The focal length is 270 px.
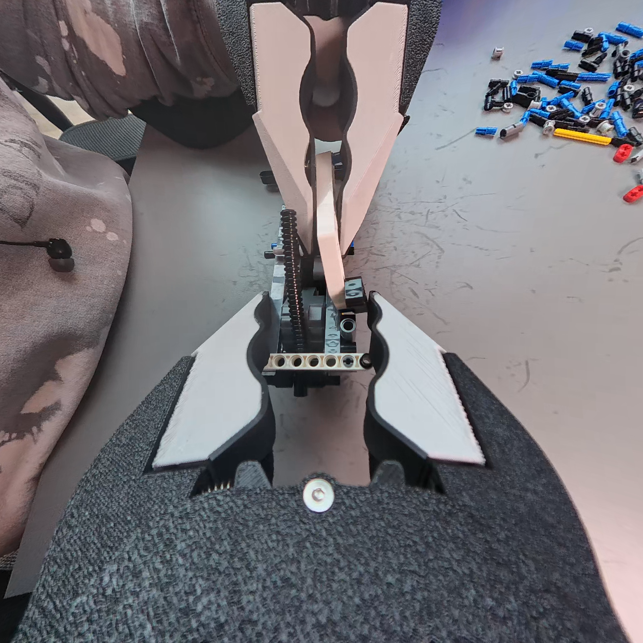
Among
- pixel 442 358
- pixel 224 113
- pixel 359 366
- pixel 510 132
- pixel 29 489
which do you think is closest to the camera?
pixel 442 358

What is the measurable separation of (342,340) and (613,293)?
7.48 inches

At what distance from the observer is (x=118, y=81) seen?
0.779ft

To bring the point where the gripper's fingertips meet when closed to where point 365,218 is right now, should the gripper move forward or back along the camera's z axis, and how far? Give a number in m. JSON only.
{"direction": "forward", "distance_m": 0.069}

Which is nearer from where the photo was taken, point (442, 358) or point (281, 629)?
point (281, 629)

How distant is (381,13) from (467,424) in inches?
6.24

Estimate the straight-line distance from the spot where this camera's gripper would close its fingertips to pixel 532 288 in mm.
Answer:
150

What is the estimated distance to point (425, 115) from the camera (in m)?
0.25

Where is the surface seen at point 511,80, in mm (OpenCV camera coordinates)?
(178, -227, 254)

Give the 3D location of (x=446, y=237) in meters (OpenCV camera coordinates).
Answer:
(0.096, -0.064, 0.207)

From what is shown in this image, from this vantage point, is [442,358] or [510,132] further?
[510,132]

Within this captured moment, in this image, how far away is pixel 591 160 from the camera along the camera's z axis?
0.702 ft

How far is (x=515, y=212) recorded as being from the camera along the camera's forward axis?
0.680 feet

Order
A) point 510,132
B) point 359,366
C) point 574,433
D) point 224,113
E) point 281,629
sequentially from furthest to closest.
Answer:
point 224,113 → point 510,132 → point 574,433 → point 359,366 → point 281,629

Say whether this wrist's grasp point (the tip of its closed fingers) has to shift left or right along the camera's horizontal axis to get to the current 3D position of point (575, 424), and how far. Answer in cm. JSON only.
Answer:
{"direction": "right", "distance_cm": 14.8}

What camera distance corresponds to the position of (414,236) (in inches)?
8.28

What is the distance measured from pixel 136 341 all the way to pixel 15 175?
12.0cm

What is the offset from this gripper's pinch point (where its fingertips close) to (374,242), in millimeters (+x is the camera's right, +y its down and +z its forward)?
(42, -48, 60)

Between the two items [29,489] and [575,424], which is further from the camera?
[29,489]

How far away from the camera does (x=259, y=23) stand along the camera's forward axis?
11.1cm

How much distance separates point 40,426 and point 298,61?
0.845 feet

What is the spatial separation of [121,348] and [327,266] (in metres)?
0.18

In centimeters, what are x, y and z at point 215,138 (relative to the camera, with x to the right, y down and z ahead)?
(-10.4, -17.9, 26.4)

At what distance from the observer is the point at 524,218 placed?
0.671 ft

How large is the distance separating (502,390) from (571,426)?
1.54 inches

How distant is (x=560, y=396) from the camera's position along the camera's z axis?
16.2 centimetres

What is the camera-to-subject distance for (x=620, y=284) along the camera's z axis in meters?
0.18
